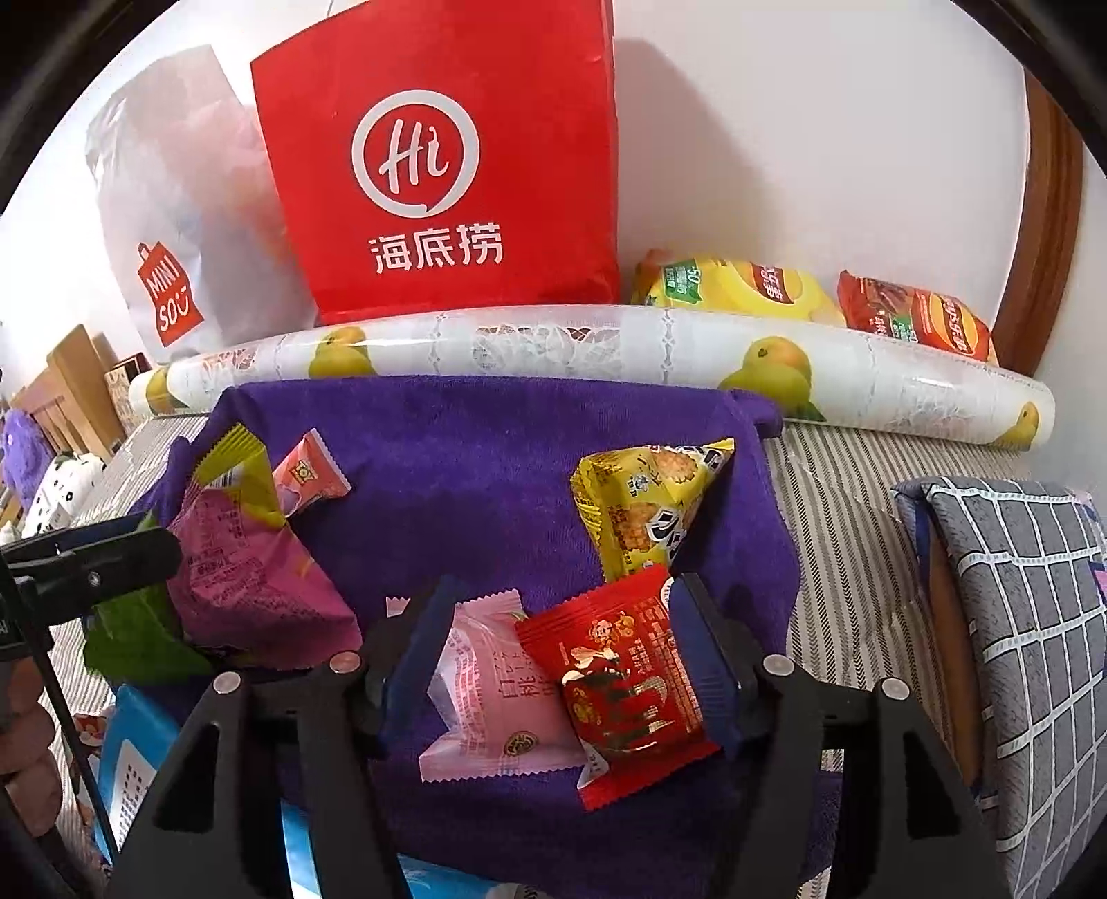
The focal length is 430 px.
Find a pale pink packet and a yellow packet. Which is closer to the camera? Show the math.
Pale pink packet: at (485, 698), depth ≈ 11.6 cm
Yellow packet: at (643, 513), depth ≈ 14.0 cm
Depths: 11.6 < 14.0
Answer: pale pink packet
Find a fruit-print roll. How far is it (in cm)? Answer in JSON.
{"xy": [621, 361], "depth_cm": 20.8}
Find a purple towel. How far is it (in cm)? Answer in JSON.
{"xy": [485, 451], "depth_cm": 22.1}
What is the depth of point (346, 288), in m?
0.260
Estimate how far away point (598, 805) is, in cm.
10.6
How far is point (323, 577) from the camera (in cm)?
14.8
